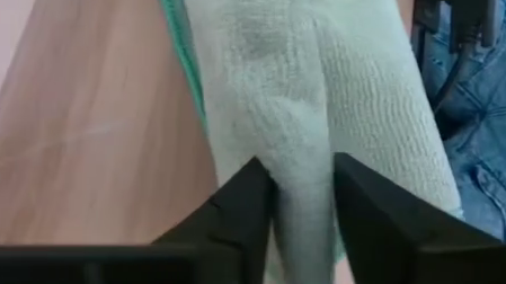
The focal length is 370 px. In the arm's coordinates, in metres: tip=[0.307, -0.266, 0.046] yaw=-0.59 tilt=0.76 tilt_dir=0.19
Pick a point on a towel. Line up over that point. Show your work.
Towel: at (301, 94)
Spot straight below the gripper: (303, 171)
Offset right in the picture ~ -0.006 m
Offset up in the picture ~ 0.023 m
Picture right, in the arm's axes = (cos(yaw), sin(yaw)) = (cos(-0.59), sin(-0.59)) = (0.831, -0.556)
Picture up, in the arm's axes = (-sin(yaw), cos(yaw)) = (0.556, 0.831)
Move = offset right * picture right + offset up * picture up = -0.006 * (0.831, -0.556) + 0.023 * (0.556, 0.831) = (0.008, 0.022) m
Target = tip + move = (0.307, -0.266) + (0.008, 0.022) = (0.315, -0.244) m
Distance to move = sqrt(0.008**2 + 0.022**2) = 0.023 m
Lined up to begin with (within 0.02 m)? 0.023 >= 0.02, so no
